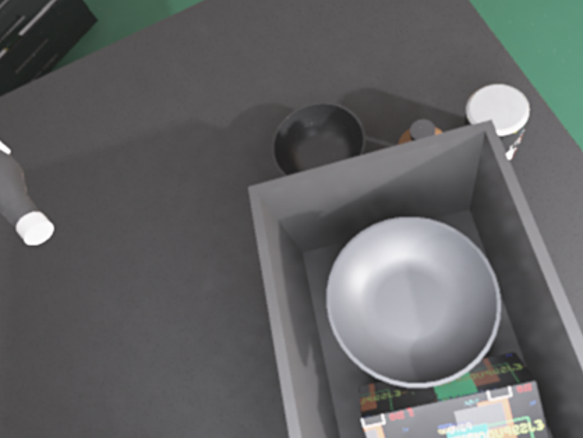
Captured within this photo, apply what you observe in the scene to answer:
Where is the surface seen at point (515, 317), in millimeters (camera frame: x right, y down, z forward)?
(265, 116, 617)

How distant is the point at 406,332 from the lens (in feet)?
1.74

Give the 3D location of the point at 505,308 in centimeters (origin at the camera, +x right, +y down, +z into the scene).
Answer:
(27.0, 11.3, 65.8)

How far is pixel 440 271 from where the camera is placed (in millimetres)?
542

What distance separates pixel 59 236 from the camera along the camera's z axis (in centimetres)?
86.2

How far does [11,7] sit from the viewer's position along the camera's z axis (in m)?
1.59

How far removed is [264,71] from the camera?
883 mm

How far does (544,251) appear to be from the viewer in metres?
0.46

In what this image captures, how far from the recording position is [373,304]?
1.786 ft

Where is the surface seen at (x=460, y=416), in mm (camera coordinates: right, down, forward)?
(164, 191, 511)

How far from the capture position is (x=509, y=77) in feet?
2.53

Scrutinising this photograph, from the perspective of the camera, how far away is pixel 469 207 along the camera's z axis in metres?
0.70
